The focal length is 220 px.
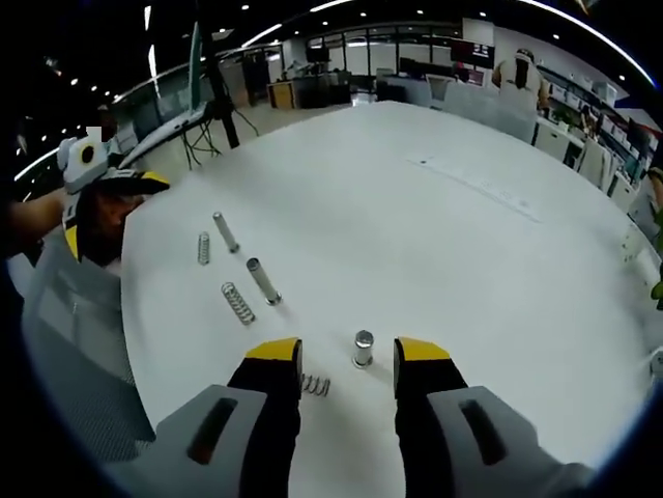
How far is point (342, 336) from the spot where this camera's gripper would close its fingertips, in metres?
0.06

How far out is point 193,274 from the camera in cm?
23.9

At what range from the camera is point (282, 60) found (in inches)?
156.64

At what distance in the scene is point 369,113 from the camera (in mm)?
740

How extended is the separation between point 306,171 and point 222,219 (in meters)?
0.22

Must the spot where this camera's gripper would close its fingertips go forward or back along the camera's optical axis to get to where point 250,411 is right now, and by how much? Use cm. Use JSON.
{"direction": "back", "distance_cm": 7.5}

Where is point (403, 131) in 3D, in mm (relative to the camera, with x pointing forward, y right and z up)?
(564, 186, 334)

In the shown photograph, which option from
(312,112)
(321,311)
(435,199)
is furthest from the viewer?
(312,112)

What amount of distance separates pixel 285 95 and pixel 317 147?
4.75 m

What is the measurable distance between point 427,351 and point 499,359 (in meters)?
0.14

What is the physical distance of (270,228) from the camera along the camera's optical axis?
0.29m

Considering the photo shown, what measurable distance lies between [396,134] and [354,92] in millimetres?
5052

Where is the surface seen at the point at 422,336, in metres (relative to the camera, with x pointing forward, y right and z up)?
(0.173, 0.073, -0.081)

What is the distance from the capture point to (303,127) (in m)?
0.65

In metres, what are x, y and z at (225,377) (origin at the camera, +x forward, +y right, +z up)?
(0.153, -0.103, -0.119)

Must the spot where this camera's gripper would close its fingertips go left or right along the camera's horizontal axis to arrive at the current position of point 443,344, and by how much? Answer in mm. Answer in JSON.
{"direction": "right", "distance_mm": 88}

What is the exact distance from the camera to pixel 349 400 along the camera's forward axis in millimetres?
140

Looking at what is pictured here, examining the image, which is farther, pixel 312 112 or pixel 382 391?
pixel 312 112

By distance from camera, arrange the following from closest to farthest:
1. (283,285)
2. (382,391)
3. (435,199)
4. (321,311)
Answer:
1. (382,391)
2. (321,311)
3. (283,285)
4. (435,199)

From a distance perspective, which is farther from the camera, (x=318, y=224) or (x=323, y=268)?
(x=318, y=224)

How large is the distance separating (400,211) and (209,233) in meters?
0.28

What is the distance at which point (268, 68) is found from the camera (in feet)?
13.23

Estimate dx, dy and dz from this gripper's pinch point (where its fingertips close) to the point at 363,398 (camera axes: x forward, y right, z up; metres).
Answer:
(0.015, 0.014, -0.058)

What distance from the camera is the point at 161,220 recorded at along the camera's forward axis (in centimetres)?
34.2

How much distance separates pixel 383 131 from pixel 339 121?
18.3 centimetres

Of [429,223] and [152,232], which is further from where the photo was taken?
[152,232]

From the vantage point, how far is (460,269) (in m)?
0.22
